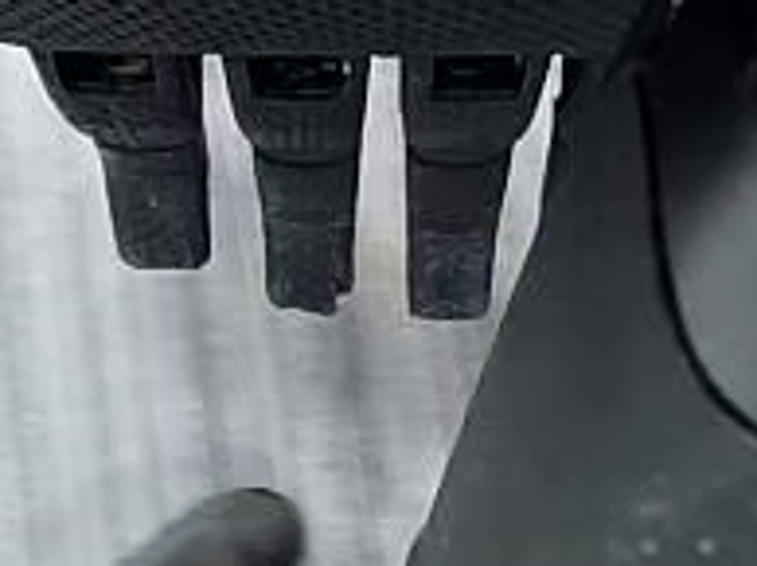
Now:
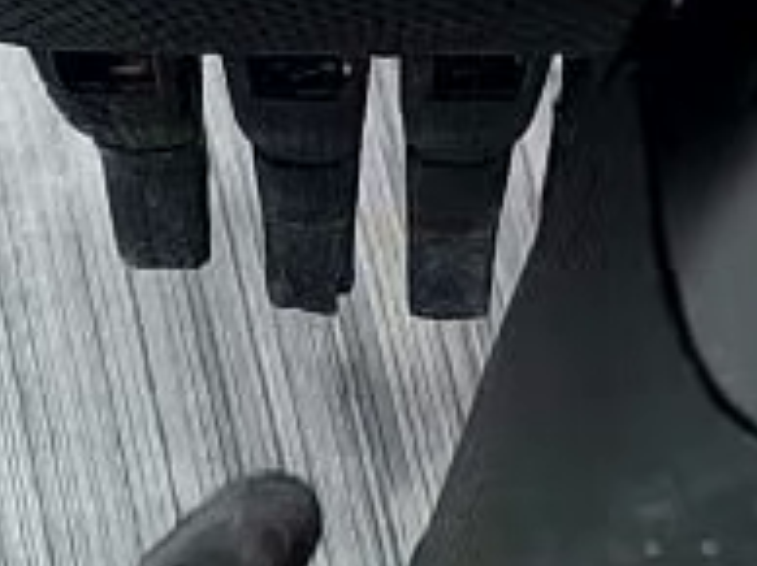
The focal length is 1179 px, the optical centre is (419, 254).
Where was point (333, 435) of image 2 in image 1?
[328, 438]
